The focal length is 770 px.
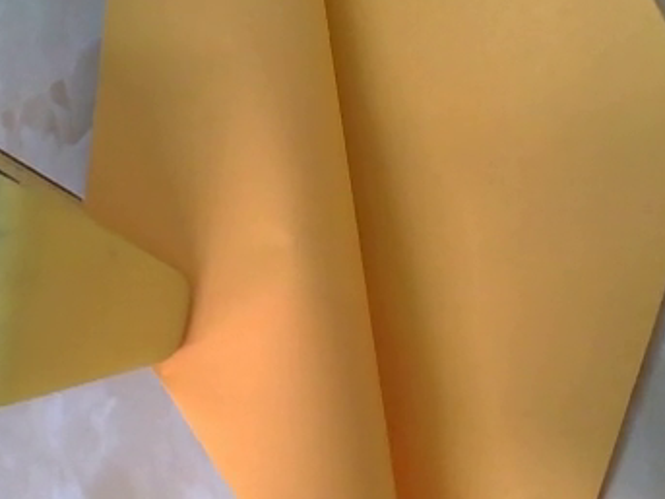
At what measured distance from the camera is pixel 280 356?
126 millimetres

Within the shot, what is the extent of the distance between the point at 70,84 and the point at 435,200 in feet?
0.448

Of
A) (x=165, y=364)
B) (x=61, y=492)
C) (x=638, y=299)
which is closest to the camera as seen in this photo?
(x=638, y=299)

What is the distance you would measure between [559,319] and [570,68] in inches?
1.48

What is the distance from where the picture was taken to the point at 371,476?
12.5 centimetres

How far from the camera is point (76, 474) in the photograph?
0.214 meters

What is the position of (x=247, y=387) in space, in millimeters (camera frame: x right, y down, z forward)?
(-15, 23, 128)

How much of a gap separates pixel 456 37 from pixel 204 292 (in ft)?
0.199

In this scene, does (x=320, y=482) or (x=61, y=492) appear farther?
(x=61, y=492)

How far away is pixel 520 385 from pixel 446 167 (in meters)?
0.039

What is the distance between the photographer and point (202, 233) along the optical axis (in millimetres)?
133

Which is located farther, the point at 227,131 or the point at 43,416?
the point at 43,416

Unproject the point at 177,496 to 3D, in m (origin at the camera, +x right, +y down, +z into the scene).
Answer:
(-0.038, 0.061, 0.181)

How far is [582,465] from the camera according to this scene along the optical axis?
4.51 inches

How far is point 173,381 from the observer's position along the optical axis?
133 millimetres

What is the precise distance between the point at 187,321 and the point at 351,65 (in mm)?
58

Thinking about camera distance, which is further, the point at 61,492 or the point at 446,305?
the point at 61,492

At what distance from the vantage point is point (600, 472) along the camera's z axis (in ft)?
0.371

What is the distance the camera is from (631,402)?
0.111m

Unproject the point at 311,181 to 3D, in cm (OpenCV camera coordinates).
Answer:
(-0.4, -1.1, 13.2)

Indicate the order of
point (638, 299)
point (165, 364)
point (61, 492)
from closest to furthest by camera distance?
point (638, 299) < point (165, 364) < point (61, 492)

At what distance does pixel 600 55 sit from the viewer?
119mm

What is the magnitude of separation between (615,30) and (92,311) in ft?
0.285
